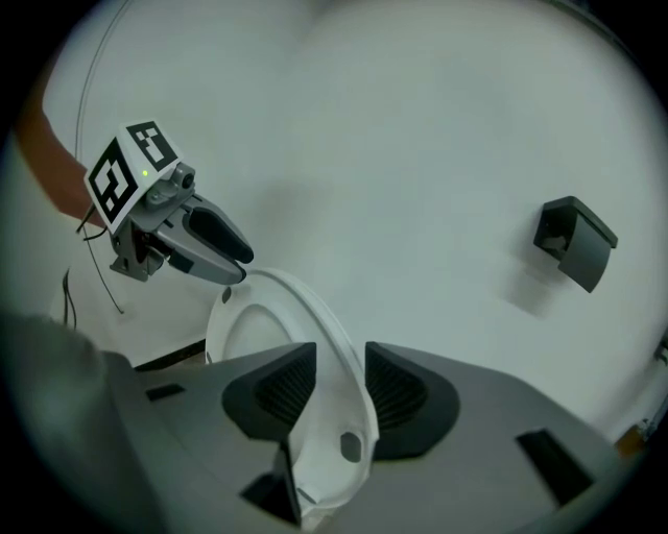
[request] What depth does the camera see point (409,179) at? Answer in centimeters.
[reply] Approximately 27.6 cm
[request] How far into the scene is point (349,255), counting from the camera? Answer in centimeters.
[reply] Approximately 31.1 cm
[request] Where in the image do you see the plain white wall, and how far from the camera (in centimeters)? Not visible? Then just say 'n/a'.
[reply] (397,125), 29.3 cm
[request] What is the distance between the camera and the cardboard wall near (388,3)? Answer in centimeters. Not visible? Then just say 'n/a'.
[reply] n/a
